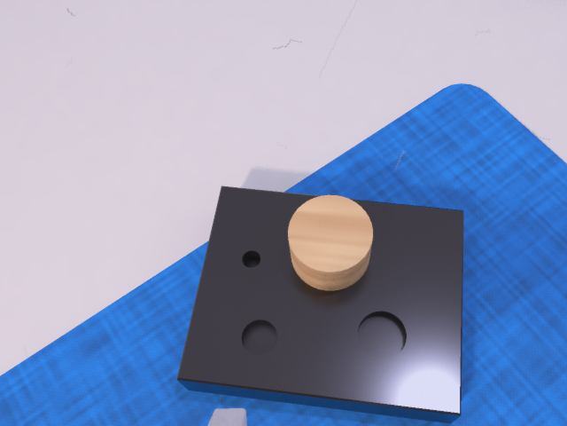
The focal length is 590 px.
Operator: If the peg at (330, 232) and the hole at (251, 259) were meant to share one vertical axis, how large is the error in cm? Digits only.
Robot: 2.4
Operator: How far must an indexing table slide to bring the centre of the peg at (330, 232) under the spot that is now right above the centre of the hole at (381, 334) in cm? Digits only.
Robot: 2.9
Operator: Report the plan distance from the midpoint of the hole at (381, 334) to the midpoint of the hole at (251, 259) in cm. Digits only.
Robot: 4.4
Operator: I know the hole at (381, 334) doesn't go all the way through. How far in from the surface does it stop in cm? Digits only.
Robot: 0.4
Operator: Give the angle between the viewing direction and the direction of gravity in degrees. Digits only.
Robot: 28
